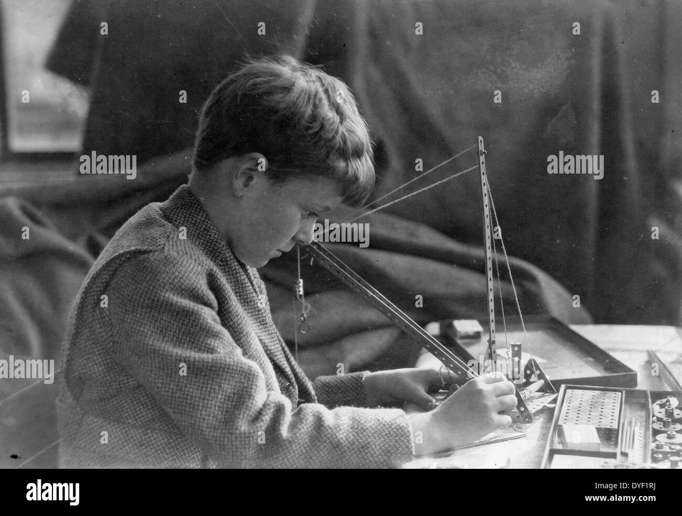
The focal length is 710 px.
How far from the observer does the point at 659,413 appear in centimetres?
94

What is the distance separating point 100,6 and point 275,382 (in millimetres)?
592

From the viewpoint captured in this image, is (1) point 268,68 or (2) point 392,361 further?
(2) point 392,361

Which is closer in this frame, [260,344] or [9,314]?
[260,344]

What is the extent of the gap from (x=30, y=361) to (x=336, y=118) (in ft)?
1.95

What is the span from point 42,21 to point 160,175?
0.27 meters

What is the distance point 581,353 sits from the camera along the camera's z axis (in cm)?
109

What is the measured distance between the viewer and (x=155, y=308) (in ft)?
2.56

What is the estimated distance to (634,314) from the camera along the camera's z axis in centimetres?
109

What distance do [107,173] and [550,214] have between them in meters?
0.68

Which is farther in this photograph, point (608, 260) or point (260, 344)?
point (608, 260)

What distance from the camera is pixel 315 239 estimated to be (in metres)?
1.06

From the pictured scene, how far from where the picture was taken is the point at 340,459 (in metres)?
0.81

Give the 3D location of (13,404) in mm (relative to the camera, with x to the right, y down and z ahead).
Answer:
(-482, 215, 1040)

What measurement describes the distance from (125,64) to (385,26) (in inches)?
15.0

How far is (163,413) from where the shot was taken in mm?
833

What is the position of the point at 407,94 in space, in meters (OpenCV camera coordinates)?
(0.10, -0.24, 1.04)

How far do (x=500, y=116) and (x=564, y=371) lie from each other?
39 cm

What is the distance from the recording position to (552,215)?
1.10 m

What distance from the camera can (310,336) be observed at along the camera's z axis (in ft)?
3.87
